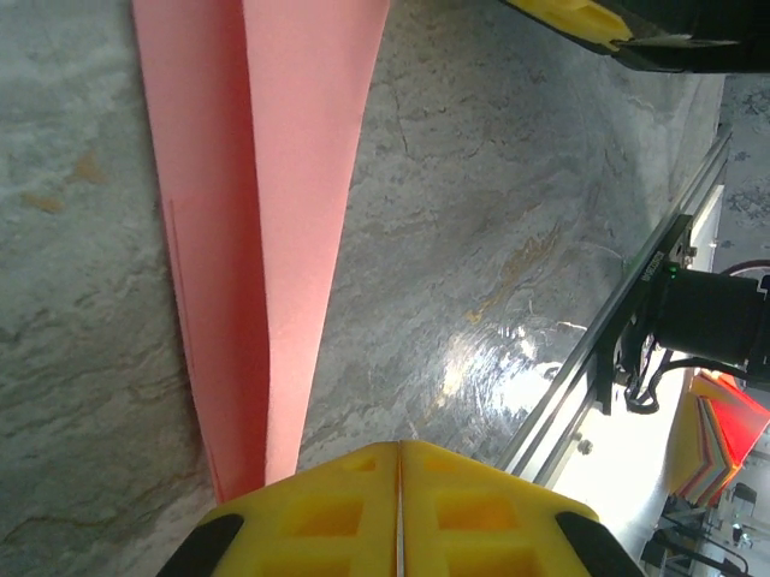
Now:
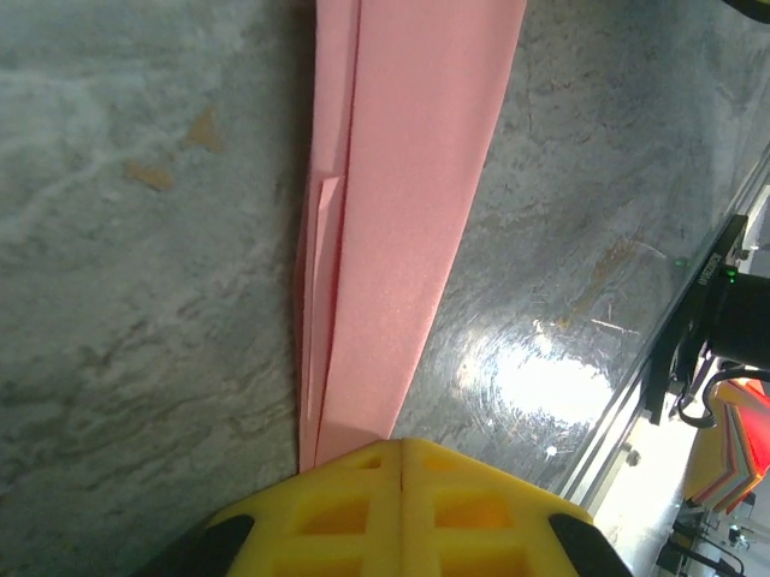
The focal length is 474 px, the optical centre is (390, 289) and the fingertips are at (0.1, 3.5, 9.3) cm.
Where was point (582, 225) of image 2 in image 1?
[482, 228]
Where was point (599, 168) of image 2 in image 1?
[493, 178]
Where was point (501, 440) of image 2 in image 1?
[416, 421]
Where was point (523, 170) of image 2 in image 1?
[404, 183]
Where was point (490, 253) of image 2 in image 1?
[376, 254]
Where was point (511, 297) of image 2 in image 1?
[407, 293]
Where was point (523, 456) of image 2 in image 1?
[446, 438]
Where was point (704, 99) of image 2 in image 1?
[615, 111]
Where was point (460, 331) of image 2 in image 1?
[353, 321]
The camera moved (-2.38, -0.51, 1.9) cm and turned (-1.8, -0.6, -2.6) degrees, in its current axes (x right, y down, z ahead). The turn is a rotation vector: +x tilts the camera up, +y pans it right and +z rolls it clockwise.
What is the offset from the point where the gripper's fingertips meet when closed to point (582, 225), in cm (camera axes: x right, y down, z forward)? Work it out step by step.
Match in image 1: (482, 228)
Lens distortion: small
Without the rotation = (482, 228) rotated by (1.8, 0.6, 2.6) degrees = (491, 217)
Shift in x = 491 - 582 = -91 px
Pixels from centre = 491 - 390 = 101 px
Depth = (focal length * move right - pixels from centre * move ahead) / shift = (474 * (-2.38) - 101 * 1.9) / (-91) = (-1128.12 - 191.9) / (-91) = -1320.02 / (-91) = 14.5 cm
Right of the camera = (x - centre x) * depth / focal length = (582 - 390) * 14.5 / 474 = 5.9 cm
Down from the camera = (y - centre y) * depth / focal length = (225 - 289) * 14.5 / 474 = -2.0 cm
From the fingertips = (right, down, depth) - fingertips = (5.9, -2.0, 14.5) - (0.1, 3.5, 9.3) = (5.8, -5.5, 5.2) cm
Between the fingers? no
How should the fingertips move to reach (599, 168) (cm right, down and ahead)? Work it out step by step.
Match in image 1: (493, 178)
Lens distortion: small
Without the rotation = (493, 178) rotated by (1.8, 0.6, 2.6) degrees = (504, 167)
Shift in x = 504 - 599 = -95 px
Pixels from centre = 504 - 390 = 114 px
Depth = (focal length * move right - pixels from centre * move ahead) / shift = (474 * (-2.38) - 114 * 1.9) / (-95) = (-1128.12 - 216.6) / (-95) = -1344.72 / (-95) = 14.2 cm
Right of the camera = (x - centre x) * depth / focal length = (599 - 390) * 14.2 / 474 = 6.3 cm
Down from the camera = (y - centre y) * depth / focal length = (168 - 289) * 14.2 / 474 = -3.6 cm
From the fingertips = (right, down, depth) - fingertips = (6.3, -3.6, 14.2) - (0.1, 3.5, 9.3) = (6.2, -7.1, 4.9) cm
Between the fingers? no
